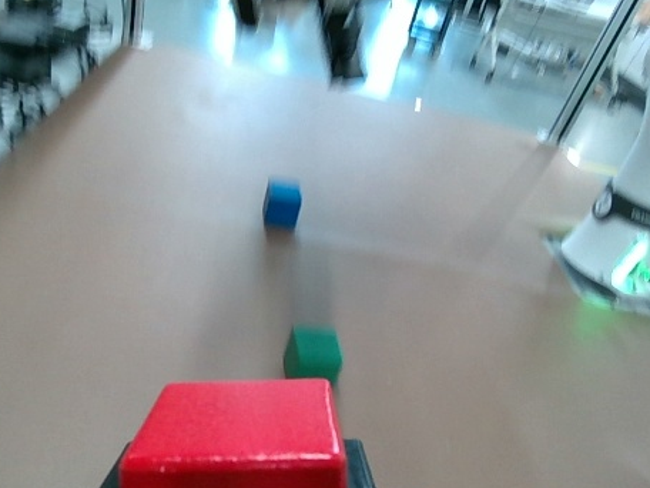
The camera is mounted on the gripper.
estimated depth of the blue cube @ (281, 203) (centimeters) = 83
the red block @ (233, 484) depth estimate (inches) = 5
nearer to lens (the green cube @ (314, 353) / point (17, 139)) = green cube @ (314, 353)
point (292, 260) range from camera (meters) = 0.79
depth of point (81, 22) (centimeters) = 126
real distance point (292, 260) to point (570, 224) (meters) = 0.66
